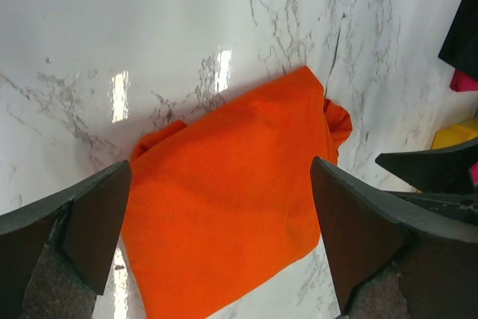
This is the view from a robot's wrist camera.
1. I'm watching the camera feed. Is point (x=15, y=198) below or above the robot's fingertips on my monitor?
below
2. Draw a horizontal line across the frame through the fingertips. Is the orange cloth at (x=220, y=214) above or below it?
below
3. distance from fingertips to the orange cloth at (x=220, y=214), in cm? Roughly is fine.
12 cm
